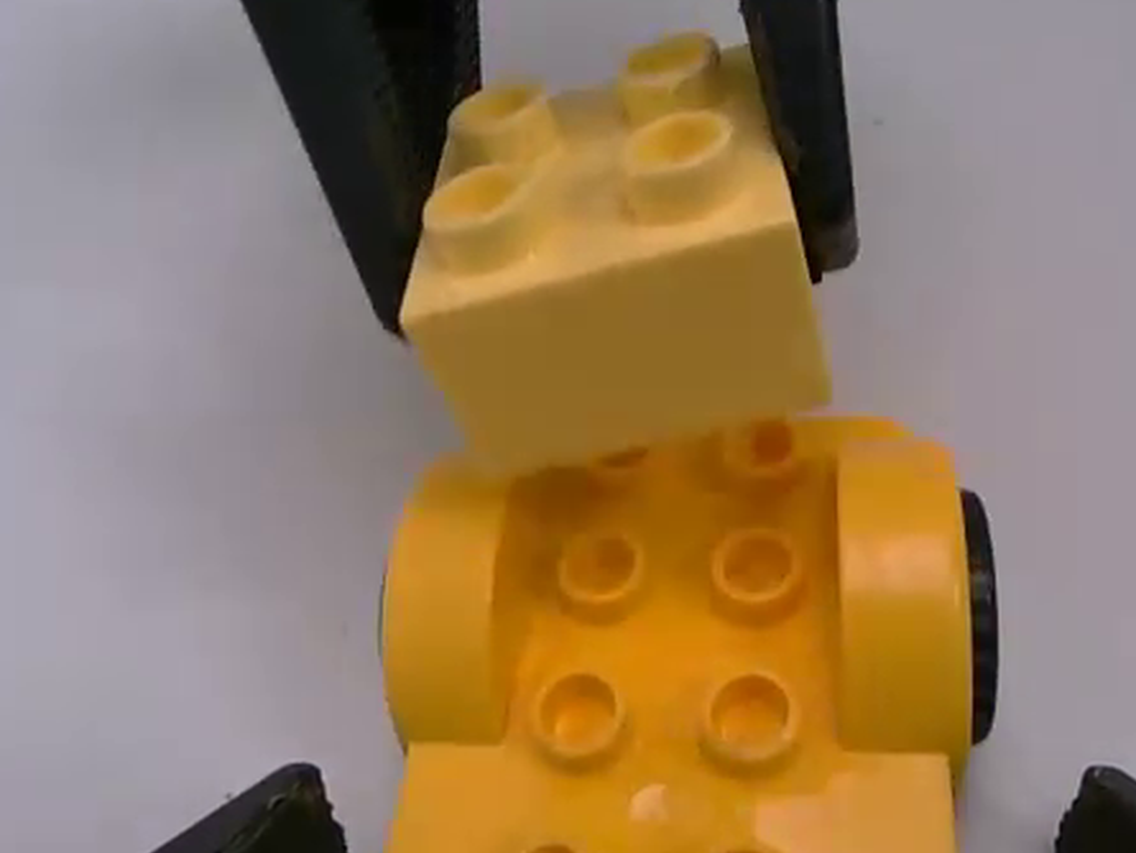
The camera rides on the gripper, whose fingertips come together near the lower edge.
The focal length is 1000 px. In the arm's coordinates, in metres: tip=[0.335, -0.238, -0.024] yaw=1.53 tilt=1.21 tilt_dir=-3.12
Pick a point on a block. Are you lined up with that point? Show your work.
Block: pixel (616, 338)
Where the gripper would land if it went straight down: (695, 823)
Gap right in the picture ≈ 0.001 m
Gap up in the picture ≈ 0.023 m
Picture right, in the arm's axes = (cos(yaw), sin(yaw)) = (cos(1.53), sin(1.53)) = (0.041, 0.999)
Picture up, in the arm's axes = (-sin(yaw), cos(yaw)) = (-0.999, 0.041)
Move = gap right × picture right + gap up × picture up = 0.001 × (0.041, 0.999) + 0.023 × (-0.999, 0.041) = (-0.023, 0.002) m
New position = tip + move = (0.335, -0.238) + (-0.023, 0.002) = (0.312, -0.236) m
Length of the move = √((-0.023)² + 0.002²) = 0.023 m
Lined up (within 0.02 m)? 0.023 ≥ 0.02, so no
